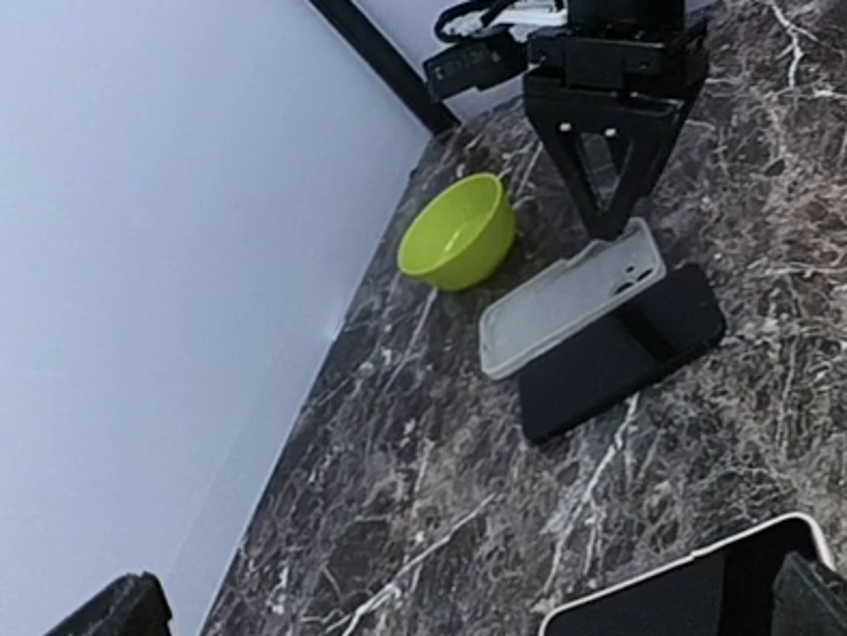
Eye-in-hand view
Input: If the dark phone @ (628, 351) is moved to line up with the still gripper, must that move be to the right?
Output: nope
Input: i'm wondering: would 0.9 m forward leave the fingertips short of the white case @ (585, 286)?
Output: nope
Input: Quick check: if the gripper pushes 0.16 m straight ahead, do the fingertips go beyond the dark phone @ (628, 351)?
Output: nope
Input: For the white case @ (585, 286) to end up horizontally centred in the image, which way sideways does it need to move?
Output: left
